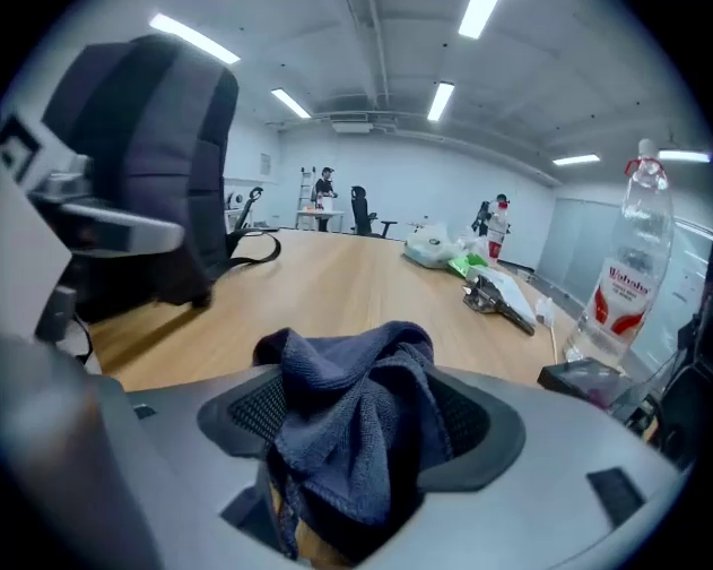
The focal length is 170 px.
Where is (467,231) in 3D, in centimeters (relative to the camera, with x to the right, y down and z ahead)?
(33.1, -15.9, 45.0)

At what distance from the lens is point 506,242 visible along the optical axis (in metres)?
3.708

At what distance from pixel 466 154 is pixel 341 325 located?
5.174 m

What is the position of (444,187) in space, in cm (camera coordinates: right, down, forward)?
(217.0, -238.2, 359.7)

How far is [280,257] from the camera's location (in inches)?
15.54

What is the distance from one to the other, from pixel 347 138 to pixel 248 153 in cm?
251.0

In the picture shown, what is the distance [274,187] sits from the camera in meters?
4.278

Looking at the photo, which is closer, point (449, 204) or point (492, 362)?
point (492, 362)

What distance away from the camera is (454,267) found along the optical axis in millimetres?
397

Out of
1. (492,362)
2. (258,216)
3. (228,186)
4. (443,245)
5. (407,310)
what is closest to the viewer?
(492,362)

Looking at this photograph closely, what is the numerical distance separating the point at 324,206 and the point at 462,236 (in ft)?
8.028

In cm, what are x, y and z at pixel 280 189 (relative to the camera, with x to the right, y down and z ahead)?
(-223.4, -283.9, 442.0)

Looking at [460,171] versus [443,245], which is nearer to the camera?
[443,245]

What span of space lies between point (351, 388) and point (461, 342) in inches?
6.69

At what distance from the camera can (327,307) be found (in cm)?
23.0

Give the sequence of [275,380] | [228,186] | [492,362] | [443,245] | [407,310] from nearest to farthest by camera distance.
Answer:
[275,380] < [492,362] < [407,310] < [443,245] < [228,186]

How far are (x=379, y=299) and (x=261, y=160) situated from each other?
206.54 inches

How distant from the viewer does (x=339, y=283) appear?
11.80 inches

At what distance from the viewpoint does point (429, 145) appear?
3293 mm

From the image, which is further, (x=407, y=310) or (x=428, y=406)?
(x=407, y=310)

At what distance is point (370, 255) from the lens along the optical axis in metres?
0.483

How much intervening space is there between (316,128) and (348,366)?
565.4 centimetres

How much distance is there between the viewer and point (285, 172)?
13.826 ft
